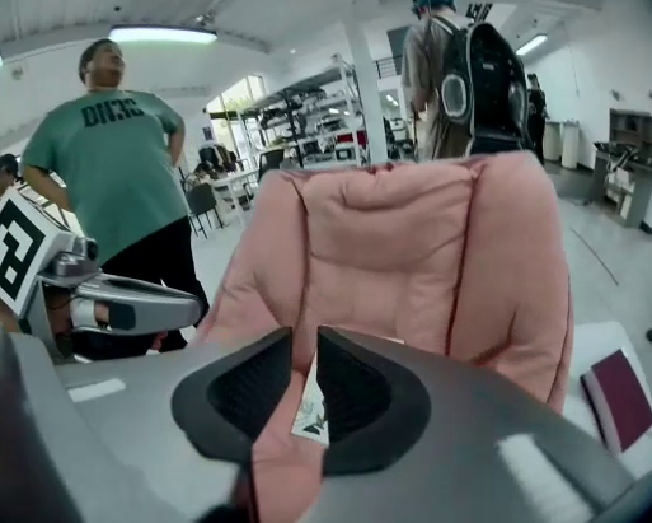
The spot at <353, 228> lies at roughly 39cm from the camera.
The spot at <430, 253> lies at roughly 35cm from the camera.
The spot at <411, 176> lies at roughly 32cm from the camera.
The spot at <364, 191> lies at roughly 36cm from the camera.
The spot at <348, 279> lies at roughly 43cm from the camera.
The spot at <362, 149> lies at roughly 234cm from the camera.
